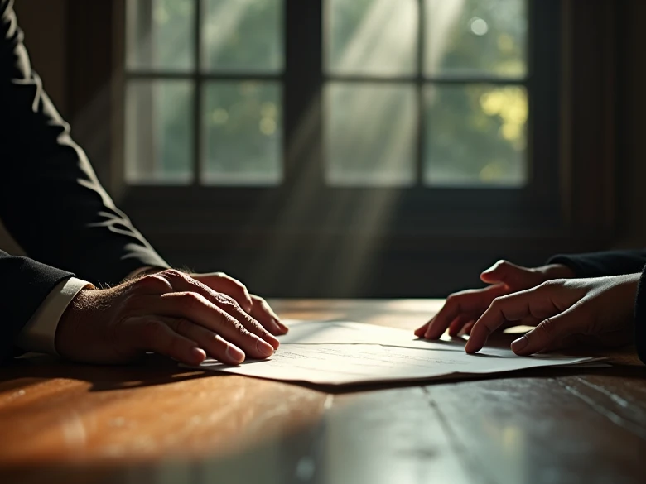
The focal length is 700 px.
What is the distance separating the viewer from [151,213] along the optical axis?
7.97 ft

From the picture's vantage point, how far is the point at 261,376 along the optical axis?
58 centimetres

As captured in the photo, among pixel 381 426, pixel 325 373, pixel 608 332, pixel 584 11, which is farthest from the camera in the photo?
pixel 584 11

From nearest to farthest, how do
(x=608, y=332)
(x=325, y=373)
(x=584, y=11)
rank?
(x=325, y=373) → (x=608, y=332) → (x=584, y=11)

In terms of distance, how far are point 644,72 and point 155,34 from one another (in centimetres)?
175

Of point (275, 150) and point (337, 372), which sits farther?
point (275, 150)

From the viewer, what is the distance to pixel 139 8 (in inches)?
99.9

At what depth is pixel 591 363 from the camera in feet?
2.10

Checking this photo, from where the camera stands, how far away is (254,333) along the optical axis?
725 mm

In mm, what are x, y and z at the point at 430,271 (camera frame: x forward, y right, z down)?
(2402, 370, 103)

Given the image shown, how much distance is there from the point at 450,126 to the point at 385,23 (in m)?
0.44

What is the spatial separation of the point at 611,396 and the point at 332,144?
82.7 inches

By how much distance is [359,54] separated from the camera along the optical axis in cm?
254

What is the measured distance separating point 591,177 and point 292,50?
1.14 metres

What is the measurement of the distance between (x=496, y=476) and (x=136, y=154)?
2387 mm

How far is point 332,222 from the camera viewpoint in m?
2.46

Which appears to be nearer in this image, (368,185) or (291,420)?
(291,420)

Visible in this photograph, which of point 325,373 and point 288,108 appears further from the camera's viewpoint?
point 288,108

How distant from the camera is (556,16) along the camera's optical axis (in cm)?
249

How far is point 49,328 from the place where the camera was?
69 cm

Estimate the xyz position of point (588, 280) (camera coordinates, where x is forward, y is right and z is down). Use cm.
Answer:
(75, 29, 4)

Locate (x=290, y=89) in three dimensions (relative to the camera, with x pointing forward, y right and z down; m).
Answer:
(2.47, -0.11, -0.54)

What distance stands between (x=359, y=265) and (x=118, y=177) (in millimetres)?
891
